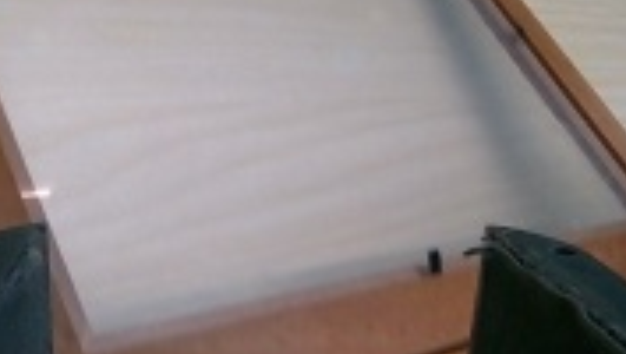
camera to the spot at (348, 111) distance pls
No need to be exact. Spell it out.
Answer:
eleven inches
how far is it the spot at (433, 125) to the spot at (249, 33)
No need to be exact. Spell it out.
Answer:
three inches
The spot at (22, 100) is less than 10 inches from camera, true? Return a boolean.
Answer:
true
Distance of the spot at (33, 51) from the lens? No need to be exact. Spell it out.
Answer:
eight inches
